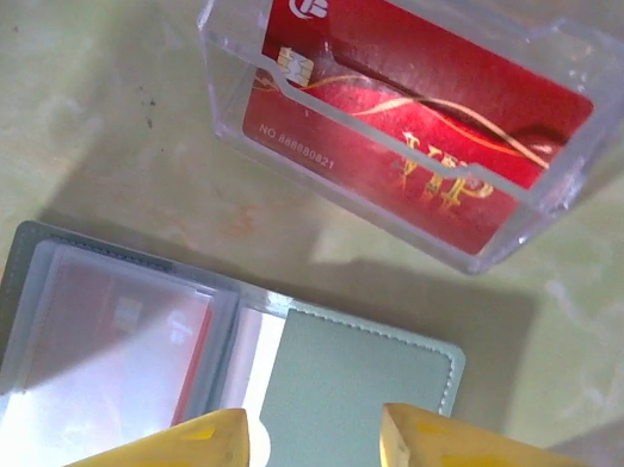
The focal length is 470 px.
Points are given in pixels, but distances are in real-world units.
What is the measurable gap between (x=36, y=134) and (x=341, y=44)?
0.398 ft

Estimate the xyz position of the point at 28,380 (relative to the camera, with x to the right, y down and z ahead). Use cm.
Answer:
(-9.6, 5.0, 15.3)

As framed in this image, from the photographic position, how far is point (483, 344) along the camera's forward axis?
152mm

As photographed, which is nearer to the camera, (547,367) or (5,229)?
(547,367)

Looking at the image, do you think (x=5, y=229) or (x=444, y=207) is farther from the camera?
(x=5, y=229)

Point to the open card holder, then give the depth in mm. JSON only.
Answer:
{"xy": [357, 396], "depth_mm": 148}

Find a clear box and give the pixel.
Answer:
[222, 35]

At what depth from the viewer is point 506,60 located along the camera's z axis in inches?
4.41

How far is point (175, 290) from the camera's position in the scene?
0.493 ft

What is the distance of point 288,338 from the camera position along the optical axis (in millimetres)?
151

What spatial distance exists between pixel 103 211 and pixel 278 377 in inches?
3.42

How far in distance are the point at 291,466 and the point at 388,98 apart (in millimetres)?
117

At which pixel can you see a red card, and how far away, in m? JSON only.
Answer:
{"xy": [422, 116], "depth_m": 0.128}

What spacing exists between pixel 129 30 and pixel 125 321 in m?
0.11

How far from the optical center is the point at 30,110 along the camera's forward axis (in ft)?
0.57

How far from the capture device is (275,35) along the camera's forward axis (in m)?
0.13

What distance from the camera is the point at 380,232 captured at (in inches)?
6.21

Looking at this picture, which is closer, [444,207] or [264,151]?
[444,207]

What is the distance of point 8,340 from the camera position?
6.16 inches

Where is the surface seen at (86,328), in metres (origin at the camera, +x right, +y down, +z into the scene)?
(-0.075, 0.032, 0.152)
